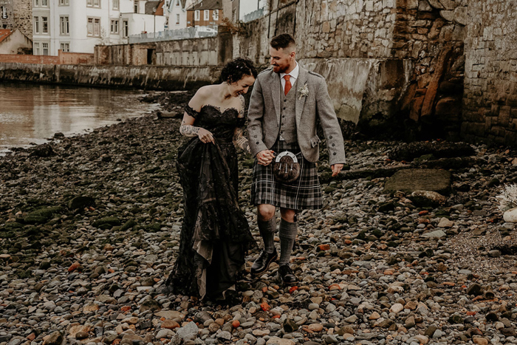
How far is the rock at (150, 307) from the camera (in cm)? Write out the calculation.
Opposite edges: (139, 309), (161, 306)
Real size ~ 17.3 cm
Size in pixels = sqrt((161 - 139)**2 + (309 - 306)**2) = 22 px
Focal length ~ 540 px
Distance = focal length * real size / size in pixels = 540 * 17.3 / 22 = 424.6 cm
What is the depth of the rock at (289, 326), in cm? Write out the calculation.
Opposite edges: (283, 325), (298, 325)
Real size ~ 10.4 cm
Size in pixels = 298 - 283 = 15 px
Distance = focal length * real size / size in pixels = 540 * 10.4 / 15 = 374.4 cm
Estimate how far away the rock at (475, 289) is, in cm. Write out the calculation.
Opposite edges: (466, 290), (483, 290)
Real size ~ 12.0 cm
Size in pixels = 483 - 466 = 17 px
Distance = focal length * real size / size in pixels = 540 * 12.0 / 17 = 381.2 cm
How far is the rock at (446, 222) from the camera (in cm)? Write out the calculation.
Opposite edges: (438, 224), (453, 223)
Real size ~ 16.3 cm
Size in pixels = sqrt((453 - 438)**2 + (224 - 223)**2) = 15 px
Distance = focal length * real size / size in pixels = 540 * 16.3 / 15 = 586.8 cm
